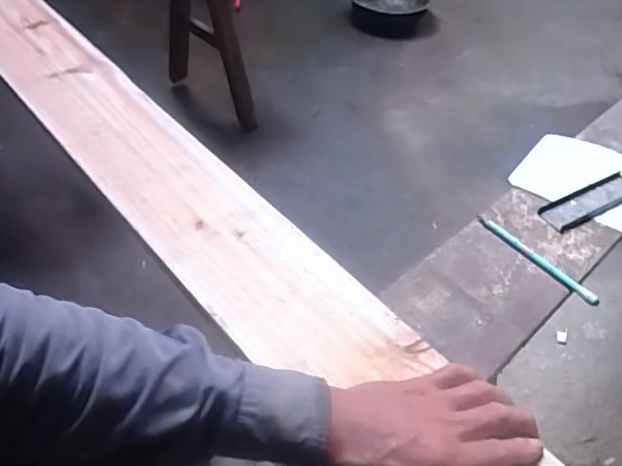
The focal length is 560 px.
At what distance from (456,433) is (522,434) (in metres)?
0.060

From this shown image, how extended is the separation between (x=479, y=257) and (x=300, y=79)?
1359 mm

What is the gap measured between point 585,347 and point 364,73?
1.086m

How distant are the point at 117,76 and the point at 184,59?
96.3 centimetres

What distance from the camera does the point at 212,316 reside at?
0.498 metres

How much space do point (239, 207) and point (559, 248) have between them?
1.155 feet

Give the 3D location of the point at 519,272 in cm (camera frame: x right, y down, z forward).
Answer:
(21.8, 4.2, 57.1)

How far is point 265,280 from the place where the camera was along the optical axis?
20.60 inches

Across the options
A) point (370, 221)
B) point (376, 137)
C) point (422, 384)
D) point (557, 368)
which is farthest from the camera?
point (376, 137)

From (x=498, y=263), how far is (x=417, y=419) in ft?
0.801

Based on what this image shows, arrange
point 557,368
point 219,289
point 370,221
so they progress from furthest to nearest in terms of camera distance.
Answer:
point 370,221
point 557,368
point 219,289

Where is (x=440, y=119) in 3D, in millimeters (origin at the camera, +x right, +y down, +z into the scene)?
(428, -377, 1816)

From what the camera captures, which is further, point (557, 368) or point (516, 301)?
point (557, 368)

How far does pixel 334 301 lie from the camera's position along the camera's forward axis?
51.4cm

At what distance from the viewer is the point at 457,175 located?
56.65 inches

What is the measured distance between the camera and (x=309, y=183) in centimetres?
145.5

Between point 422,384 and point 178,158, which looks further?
point 178,158

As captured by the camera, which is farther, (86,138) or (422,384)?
(86,138)

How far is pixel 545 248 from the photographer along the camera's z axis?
59.9cm

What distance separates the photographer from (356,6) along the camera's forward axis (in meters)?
2.099

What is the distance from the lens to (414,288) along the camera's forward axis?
0.557 meters

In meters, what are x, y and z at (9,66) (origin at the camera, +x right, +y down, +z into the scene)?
(-0.393, -0.218, 0.751)

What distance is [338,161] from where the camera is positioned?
146.1 centimetres
